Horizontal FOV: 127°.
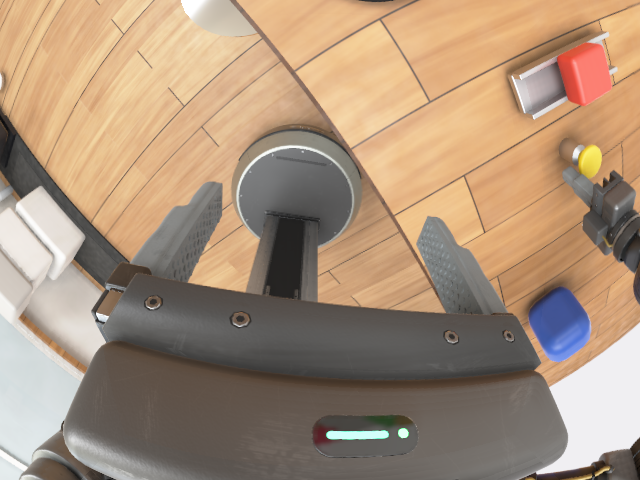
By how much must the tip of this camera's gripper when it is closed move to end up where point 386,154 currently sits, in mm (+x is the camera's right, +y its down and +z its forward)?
(83, -98, 205)

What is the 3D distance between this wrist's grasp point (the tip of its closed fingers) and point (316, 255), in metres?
0.835

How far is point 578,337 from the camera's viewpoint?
0.397 meters

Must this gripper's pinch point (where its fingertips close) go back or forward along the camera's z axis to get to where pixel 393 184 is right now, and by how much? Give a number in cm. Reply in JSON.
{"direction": "forward", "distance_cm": 22.9}

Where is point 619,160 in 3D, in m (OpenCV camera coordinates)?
(0.591, -0.157, 0.331)

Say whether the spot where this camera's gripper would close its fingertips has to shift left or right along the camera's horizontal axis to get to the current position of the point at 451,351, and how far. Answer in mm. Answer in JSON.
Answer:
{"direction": "right", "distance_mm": 28}

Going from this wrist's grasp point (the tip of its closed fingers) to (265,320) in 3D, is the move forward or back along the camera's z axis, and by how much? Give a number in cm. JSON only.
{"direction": "back", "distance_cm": 9.2}

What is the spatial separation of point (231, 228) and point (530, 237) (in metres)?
1.374

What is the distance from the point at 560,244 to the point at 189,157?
4.768 ft

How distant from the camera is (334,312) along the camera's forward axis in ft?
0.214

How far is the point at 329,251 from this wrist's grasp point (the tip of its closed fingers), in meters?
1.440

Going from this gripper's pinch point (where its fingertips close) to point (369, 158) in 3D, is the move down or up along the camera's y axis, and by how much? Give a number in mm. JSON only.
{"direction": "up", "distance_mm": 92}

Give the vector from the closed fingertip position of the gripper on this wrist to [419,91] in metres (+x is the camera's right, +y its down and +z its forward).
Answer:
(0.120, -0.170, 0.157)

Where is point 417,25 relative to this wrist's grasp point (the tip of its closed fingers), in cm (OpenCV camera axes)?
(11.2, -24.0, 10.9)

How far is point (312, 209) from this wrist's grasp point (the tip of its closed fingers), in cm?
100.8

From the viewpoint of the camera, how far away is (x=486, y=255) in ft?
1.488

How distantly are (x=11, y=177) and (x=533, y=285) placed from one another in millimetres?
2863

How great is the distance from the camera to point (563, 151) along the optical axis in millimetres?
325

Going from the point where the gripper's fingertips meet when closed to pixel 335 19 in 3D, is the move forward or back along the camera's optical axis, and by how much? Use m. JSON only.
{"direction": "forward", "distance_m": 0.109}

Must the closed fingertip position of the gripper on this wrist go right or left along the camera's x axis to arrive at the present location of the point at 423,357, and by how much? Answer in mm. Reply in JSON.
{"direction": "right", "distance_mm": 20}
